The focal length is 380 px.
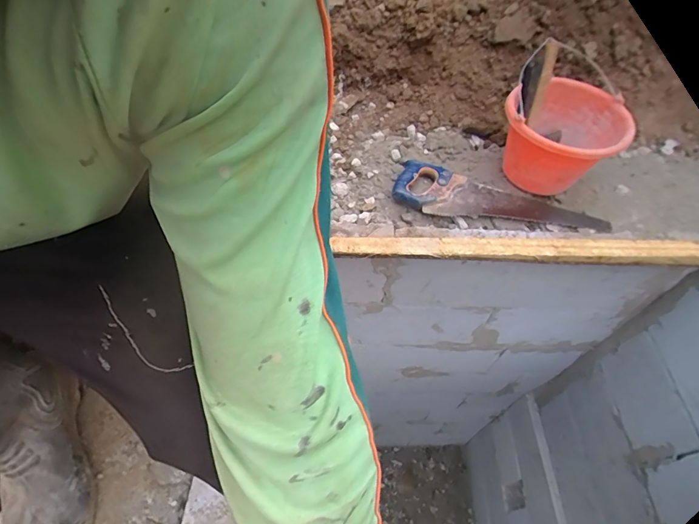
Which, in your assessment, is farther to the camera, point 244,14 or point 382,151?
point 382,151

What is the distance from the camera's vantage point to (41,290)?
11.82 inches

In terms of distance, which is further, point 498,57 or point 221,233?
point 498,57

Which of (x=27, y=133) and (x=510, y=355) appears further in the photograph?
(x=510, y=355)

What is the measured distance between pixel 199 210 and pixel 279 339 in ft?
0.259

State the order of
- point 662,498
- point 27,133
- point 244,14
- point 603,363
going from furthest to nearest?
point 603,363 > point 662,498 > point 27,133 > point 244,14

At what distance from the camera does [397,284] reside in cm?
84.3

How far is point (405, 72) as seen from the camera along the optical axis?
3.206 feet

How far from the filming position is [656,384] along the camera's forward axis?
0.871 meters

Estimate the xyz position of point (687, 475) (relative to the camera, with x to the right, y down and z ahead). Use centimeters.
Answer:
(71.0, 44.7, 80.4)

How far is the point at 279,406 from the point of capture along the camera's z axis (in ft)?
0.718

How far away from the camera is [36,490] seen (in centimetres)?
45.2

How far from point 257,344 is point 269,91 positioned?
12.6 cm

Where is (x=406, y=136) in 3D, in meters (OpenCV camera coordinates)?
(0.138, -0.307, 0.936)

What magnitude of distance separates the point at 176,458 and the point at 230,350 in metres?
0.182

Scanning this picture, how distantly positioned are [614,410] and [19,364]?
4.009 ft

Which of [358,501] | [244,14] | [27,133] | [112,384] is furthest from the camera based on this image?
[112,384]

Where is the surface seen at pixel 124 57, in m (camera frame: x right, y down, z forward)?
(-0.084, -0.077, 0.144)

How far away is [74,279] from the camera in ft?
0.998

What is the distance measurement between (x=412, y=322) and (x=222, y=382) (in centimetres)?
79.1

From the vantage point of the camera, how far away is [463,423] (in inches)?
66.85

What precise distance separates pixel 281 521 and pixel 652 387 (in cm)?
99.5

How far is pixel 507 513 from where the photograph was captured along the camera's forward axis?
4.900 feet
